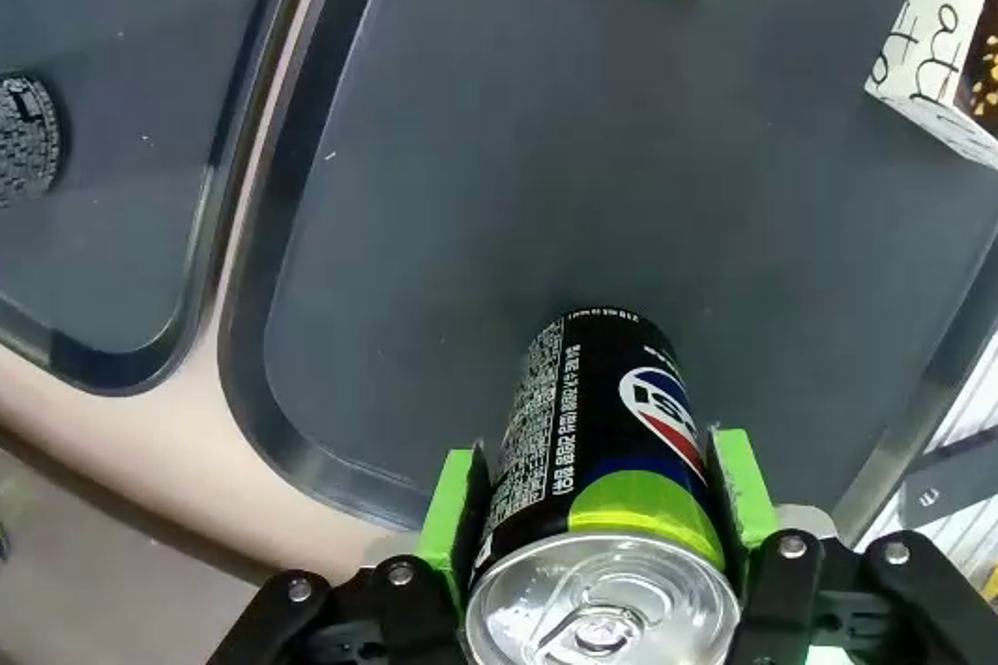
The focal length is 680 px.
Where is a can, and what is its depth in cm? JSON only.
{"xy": [603, 596], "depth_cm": 10.3}
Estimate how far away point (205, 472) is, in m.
0.25
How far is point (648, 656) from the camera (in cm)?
10.6
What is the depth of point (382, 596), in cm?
9.3
